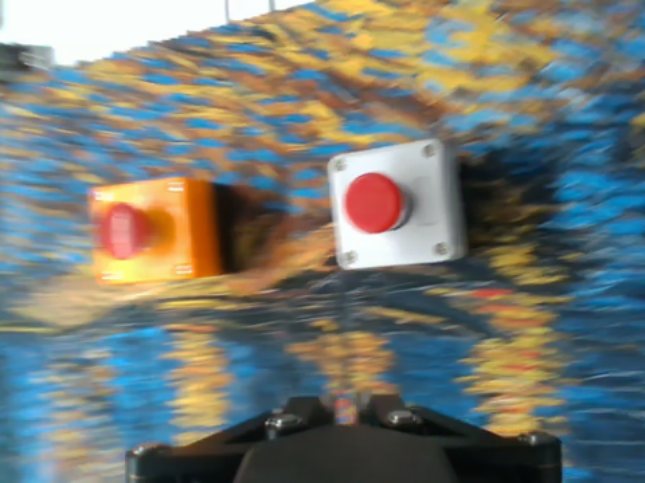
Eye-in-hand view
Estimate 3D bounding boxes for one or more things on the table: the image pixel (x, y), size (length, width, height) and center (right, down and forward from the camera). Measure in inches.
- white box with red button: [401, 204]; [3.0, 2.7, 3.8]; [1.9, -0.8, 14.7] in
- orange box with red button: [164, 228]; [3.5, 2.8, 3.5]; [-4.7, -0.3, 18.1] in

